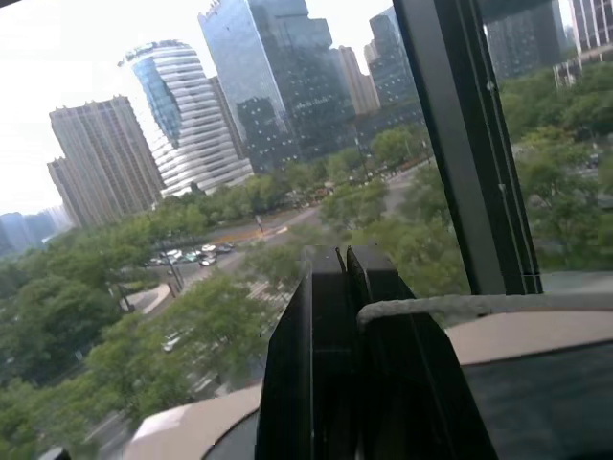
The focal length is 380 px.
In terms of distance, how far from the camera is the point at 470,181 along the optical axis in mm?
778

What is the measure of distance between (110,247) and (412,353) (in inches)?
39.54

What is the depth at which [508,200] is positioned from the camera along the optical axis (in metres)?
0.73

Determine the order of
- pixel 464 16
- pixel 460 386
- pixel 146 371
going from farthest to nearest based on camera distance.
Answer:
pixel 146 371 → pixel 464 16 → pixel 460 386

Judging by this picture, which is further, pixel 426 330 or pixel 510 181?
pixel 510 181

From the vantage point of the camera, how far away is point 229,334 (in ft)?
3.29

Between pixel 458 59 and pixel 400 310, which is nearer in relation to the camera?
pixel 400 310

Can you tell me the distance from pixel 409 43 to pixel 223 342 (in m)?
0.85

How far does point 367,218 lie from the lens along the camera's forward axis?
0.98 m

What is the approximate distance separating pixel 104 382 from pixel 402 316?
3.608 ft

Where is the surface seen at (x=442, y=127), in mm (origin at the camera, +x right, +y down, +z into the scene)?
(291, -219, 787)

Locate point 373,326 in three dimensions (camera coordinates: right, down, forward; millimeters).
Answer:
(12, 17, 65)

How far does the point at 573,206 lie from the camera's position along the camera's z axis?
38.70 inches

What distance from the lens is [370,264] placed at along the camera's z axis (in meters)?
0.08

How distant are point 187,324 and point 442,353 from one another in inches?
39.62

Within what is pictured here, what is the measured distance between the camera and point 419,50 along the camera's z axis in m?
0.75

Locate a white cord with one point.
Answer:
[461,306]

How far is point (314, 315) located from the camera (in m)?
0.07
